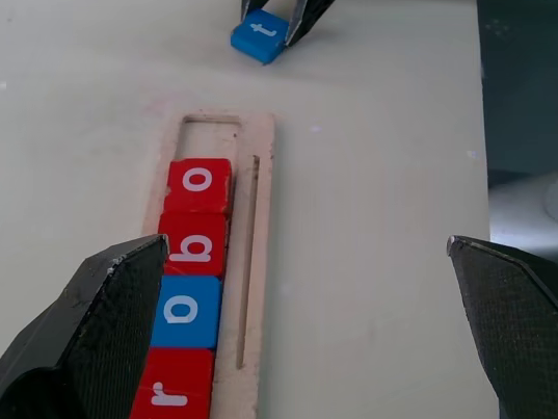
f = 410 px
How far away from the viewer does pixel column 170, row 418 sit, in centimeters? 15.0 centimetres.
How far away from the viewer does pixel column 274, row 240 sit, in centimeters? 19.7 centimetres.
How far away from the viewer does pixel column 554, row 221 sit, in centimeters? 36.3 centimetres.
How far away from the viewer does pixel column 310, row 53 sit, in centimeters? 25.9 centimetres.
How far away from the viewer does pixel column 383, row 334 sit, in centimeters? 17.8 centimetres.
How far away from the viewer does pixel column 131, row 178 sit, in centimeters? 21.2 centimetres.
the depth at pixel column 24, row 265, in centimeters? 18.6 centimetres.
